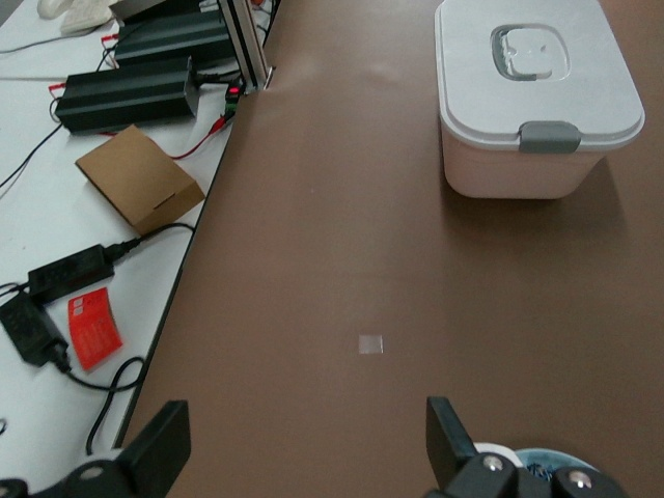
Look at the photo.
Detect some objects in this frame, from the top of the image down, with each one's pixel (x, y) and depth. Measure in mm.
- black power adapter: [203, 37]; 784 mm
- black power adapter: [105, 101]; 727 mm
- brown cardboard box: [144, 185]; 624 mm
- black power adapter: [67, 275]; 578 mm
- black power adapter: [29, 327]; 542 mm
- red paper card: [94, 335]; 544 mm

